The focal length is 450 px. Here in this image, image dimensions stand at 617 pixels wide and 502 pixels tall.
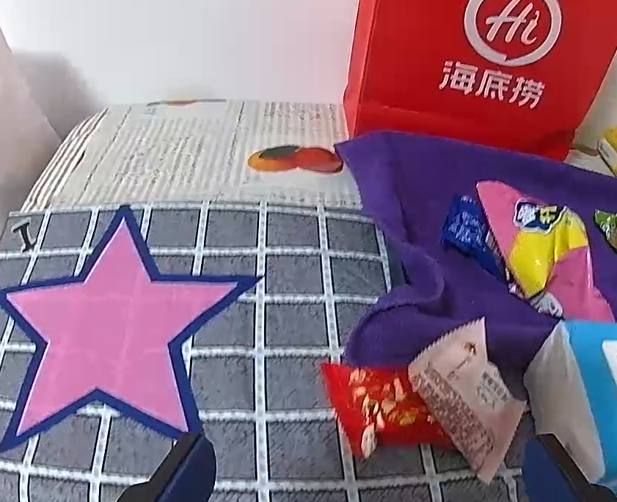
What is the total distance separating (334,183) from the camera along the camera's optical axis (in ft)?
1.215

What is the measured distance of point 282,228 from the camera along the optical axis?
0.317m

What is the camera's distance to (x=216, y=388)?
23.0 cm

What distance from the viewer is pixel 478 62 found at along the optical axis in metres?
0.339

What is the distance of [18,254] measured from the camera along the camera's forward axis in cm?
28.7

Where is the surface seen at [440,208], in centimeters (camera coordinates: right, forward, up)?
(10.3, 34.4, 3.5)

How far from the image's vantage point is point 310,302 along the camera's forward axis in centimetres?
27.5

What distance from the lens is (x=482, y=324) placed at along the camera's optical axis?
223 mm

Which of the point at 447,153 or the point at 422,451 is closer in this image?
the point at 422,451

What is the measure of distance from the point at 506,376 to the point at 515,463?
0.181 ft

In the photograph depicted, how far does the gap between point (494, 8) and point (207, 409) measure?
349 millimetres

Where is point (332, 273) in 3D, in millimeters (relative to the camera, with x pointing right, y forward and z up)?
(16, 293, -15)

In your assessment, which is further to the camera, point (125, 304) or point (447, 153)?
point (447, 153)

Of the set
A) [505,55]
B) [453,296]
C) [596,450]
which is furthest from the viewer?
[505,55]

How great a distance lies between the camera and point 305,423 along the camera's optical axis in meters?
0.219

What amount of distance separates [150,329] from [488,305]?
21.4 cm

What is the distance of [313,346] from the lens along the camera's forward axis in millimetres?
253

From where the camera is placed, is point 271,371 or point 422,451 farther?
point 271,371

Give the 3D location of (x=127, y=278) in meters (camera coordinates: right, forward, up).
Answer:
(-0.120, 0.280, -0.015)

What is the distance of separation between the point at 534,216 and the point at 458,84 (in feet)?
0.503

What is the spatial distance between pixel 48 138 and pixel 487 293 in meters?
0.452

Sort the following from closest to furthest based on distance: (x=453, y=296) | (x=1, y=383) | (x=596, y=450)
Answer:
(x=596, y=450), (x=1, y=383), (x=453, y=296)

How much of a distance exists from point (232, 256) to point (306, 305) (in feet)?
0.207
